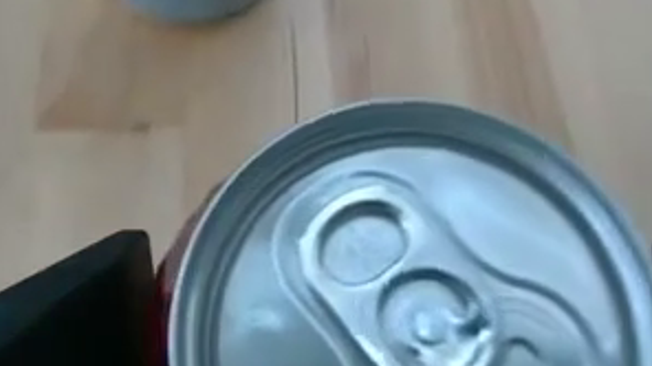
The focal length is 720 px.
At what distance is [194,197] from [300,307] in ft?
0.443

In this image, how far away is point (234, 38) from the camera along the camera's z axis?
0.230m

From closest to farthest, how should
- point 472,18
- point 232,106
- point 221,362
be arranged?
point 221,362
point 232,106
point 472,18

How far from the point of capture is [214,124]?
21.8cm

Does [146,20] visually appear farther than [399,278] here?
Yes

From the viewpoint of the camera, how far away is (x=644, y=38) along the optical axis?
0.802 feet

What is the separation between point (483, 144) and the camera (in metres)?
0.089

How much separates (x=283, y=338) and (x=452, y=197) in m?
0.026

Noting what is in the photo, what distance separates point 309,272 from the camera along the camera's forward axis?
80mm

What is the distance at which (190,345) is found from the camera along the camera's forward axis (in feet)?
0.248

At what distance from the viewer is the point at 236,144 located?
216mm

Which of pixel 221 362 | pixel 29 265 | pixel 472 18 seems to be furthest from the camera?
pixel 472 18

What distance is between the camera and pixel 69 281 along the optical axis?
0.087 metres

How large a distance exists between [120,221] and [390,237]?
13.8 cm

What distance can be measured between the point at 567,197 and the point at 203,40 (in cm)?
16.4

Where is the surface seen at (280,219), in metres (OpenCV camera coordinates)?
(-0.005, 0.004, 0.082)

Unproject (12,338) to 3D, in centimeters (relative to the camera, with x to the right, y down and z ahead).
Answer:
(-3.1, 1.5, 7.2)

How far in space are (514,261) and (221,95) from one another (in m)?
0.153

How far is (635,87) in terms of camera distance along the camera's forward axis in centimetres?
23.7

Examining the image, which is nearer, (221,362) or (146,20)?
(221,362)

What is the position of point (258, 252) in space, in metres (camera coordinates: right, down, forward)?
(-0.007, 0.008, 0.080)

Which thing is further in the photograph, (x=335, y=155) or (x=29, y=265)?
(x=29, y=265)

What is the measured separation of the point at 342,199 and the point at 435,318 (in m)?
0.017
